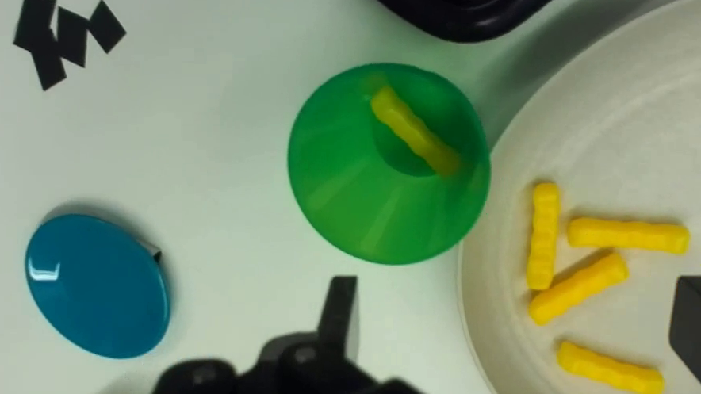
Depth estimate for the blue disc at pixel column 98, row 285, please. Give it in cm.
36.8 cm
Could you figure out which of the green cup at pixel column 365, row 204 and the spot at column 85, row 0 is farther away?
The spot at column 85, row 0
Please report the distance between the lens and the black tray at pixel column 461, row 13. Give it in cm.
23.8 cm
